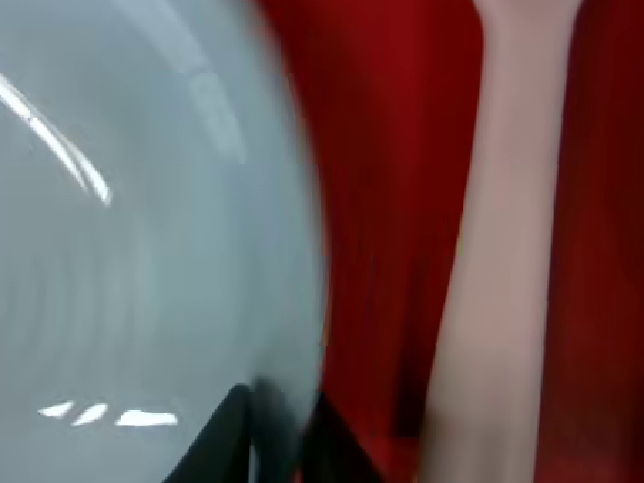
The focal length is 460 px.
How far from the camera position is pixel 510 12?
3.08 inches

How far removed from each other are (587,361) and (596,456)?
0.021m

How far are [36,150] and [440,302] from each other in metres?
0.089

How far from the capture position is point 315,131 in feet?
0.291

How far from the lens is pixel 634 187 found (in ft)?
0.278

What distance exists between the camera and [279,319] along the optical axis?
3.70 inches

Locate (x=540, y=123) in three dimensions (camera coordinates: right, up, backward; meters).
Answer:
(0.037, 0.020, -0.081)

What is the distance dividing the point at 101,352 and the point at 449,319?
0.245ft

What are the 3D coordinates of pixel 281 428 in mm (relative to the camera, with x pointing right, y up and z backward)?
(-8, -35, -86)

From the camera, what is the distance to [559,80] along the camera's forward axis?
80 mm

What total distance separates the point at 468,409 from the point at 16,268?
100 mm

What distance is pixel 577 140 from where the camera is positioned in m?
0.084

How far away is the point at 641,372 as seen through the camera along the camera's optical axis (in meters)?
0.091

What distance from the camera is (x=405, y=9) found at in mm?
84

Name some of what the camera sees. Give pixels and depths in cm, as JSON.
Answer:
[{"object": "white utensil handle", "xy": [509, 238], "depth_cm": 8.4}]
